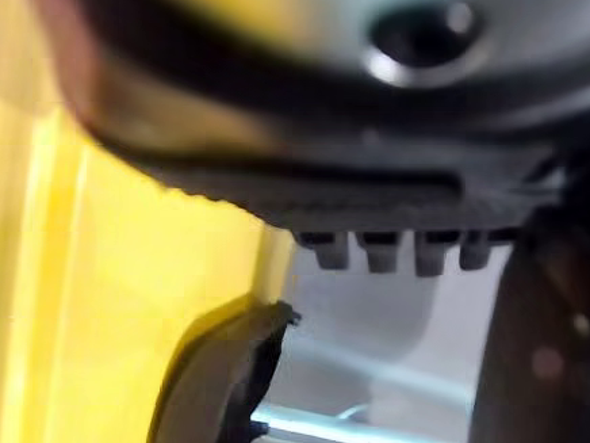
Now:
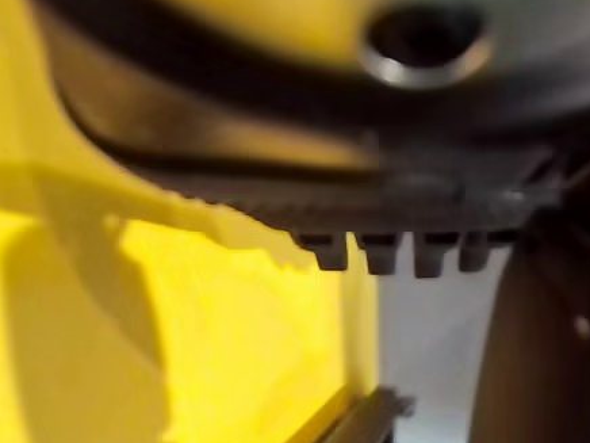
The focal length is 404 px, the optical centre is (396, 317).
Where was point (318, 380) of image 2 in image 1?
[225, 289]
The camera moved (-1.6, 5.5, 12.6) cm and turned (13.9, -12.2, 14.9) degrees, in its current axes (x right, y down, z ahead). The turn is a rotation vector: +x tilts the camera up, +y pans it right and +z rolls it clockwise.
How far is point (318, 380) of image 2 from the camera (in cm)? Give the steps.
In image 1: (225, 289)
Lens distortion: small
With the camera's turn undone = (225, 289) rotated by (-13.9, 12.2, -14.9) degrees = (327, 418)
Disparity in y = 418 - 380 = 38 px
Pixels from centre = 418 - 317 = 101 px
Depth = (focal length · move down - pixels from centre · move ahead) / disparity = (404 · 5.5 - 101 · 12.6) / 38 = (2222 - 1272.6) / 38 = 949.4 / 38 = 25.0 cm
